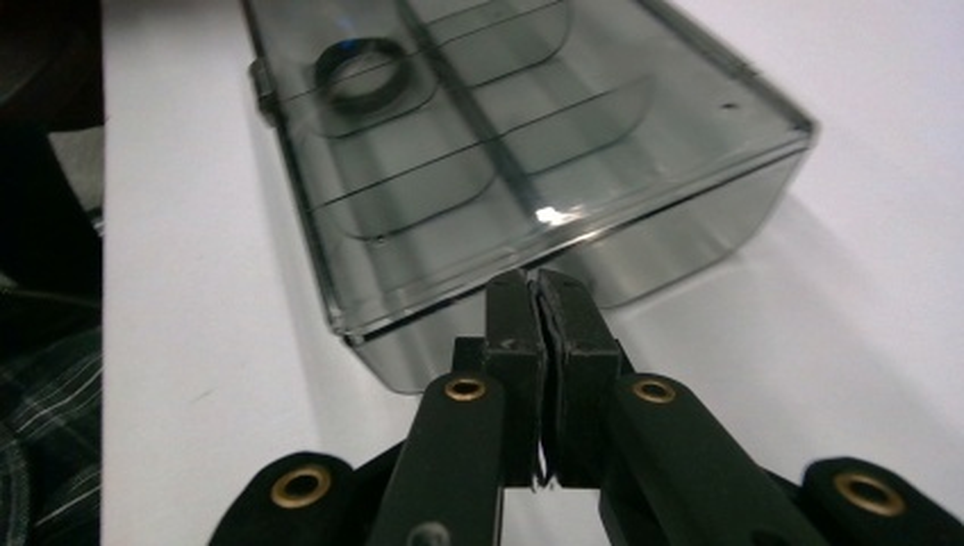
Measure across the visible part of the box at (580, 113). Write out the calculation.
Actual size ≈ 12.7 cm
Edges: (298, 207), (741, 61)
Apparent size = sqrt((741 - 298)^2 + (207 - 61)^2) = 466 px
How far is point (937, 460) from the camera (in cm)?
12.0
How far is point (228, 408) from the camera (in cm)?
15.0
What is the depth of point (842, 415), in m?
0.128
